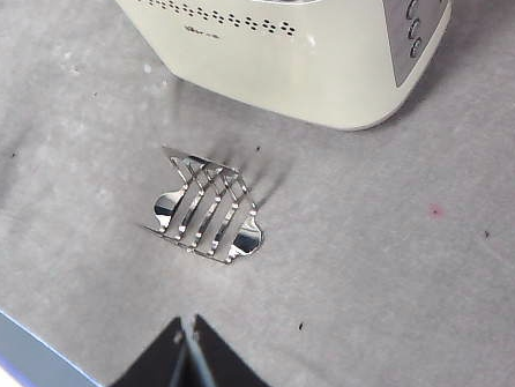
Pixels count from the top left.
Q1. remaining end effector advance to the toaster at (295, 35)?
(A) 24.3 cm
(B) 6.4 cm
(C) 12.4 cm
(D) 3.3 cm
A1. A

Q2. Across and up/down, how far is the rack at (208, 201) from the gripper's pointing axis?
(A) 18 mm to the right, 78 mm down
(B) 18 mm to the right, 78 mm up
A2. A

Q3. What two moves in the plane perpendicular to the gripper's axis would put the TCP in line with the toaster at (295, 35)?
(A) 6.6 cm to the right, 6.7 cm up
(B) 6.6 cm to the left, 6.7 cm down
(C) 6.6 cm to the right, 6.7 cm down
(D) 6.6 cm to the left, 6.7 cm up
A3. A

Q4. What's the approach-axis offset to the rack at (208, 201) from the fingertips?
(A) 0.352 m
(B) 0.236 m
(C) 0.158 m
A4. A

